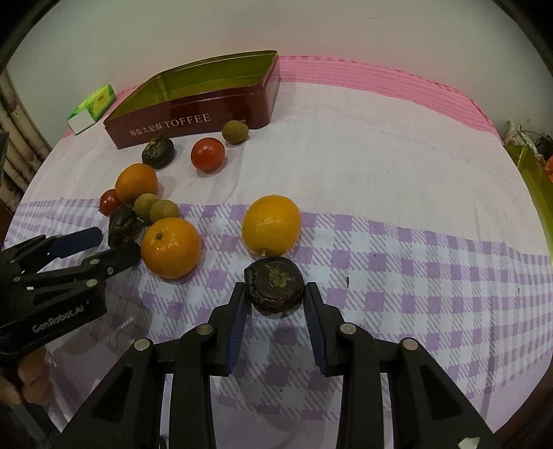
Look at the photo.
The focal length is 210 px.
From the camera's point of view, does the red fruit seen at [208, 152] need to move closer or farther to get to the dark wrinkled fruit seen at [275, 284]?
closer
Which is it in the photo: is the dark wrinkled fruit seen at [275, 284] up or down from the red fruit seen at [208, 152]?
down
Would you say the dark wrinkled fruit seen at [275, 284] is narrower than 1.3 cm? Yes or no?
no
